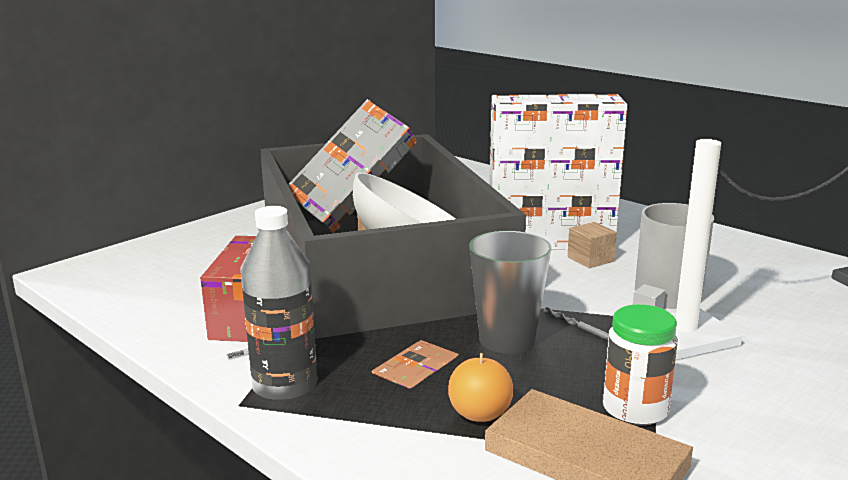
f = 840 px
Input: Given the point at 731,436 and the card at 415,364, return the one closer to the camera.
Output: point at 731,436
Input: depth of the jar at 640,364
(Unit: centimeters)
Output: 76.3
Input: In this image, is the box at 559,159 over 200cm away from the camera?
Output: No.
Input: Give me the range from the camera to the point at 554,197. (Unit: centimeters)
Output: 116.2
